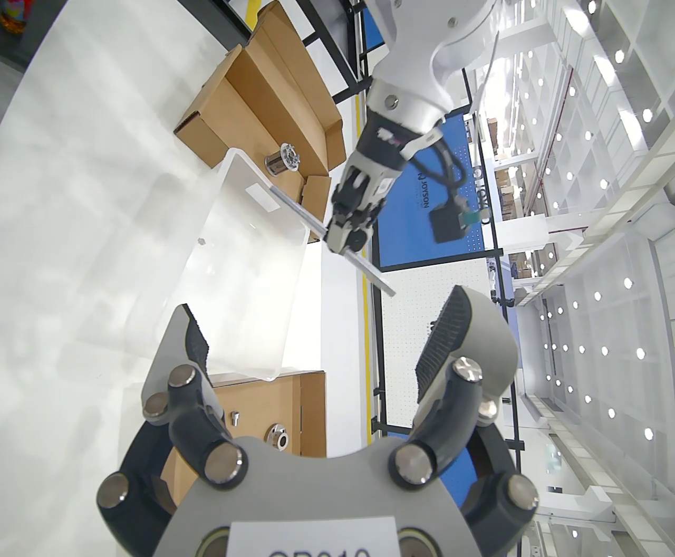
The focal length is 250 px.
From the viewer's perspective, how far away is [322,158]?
0.653m

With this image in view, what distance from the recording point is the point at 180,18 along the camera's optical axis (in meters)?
0.376

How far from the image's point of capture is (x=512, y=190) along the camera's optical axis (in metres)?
4.503

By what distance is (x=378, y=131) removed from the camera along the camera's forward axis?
0.228m

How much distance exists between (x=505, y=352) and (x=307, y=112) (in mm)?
771

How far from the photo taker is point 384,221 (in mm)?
2202

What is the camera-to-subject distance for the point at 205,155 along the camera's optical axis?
39.6cm

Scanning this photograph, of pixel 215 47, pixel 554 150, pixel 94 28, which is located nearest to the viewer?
pixel 94 28

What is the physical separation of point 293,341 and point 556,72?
497.3cm

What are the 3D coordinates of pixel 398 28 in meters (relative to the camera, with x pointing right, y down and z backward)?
(0.051, -0.192, -0.181)

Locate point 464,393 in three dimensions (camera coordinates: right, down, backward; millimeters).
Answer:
(37, 33, -69)

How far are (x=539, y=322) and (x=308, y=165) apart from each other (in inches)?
222.72

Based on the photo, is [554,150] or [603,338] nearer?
[603,338]

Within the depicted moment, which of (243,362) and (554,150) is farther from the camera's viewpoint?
(554,150)

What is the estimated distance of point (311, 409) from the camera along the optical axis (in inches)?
20.28

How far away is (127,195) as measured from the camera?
30.4cm

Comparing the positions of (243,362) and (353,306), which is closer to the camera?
(243,362)

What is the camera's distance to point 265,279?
1.608 ft

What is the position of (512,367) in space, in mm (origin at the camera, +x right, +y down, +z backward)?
(59, 30, -80)

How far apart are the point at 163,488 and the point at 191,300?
0.337 meters

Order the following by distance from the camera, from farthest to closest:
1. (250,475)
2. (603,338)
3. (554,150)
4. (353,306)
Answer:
1. (554,150)
2. (603,338)
3. (353,306)
4. (250,475)

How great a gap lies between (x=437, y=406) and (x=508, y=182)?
5800 mm

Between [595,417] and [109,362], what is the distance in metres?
5.497
